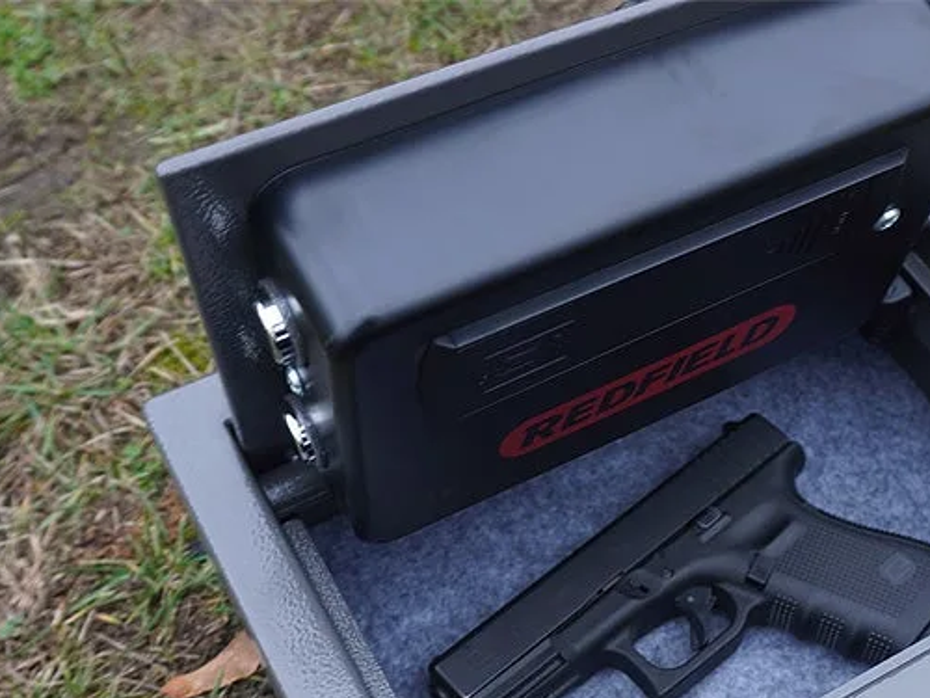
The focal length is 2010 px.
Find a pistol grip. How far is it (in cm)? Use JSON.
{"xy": [858, 585], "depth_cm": 69.4}
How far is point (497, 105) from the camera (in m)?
0.568
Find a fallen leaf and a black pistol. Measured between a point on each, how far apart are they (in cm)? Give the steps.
Fallen leaf: at (218, 671), depth ≈ 73.7 cm
Black pistol: at (705, 583), depth ≈ 70.2 cm
Offset in the image plane ≈ 18.1 cm
Depth offset = 73.7 − 70.2 = 3.5 cm
Straight-line distance = √(offset in the image plane² + depth offset²) = √(18.1² + 3.5²) = 18.4 cm
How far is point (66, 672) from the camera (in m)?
0.737
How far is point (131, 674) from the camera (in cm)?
73.9
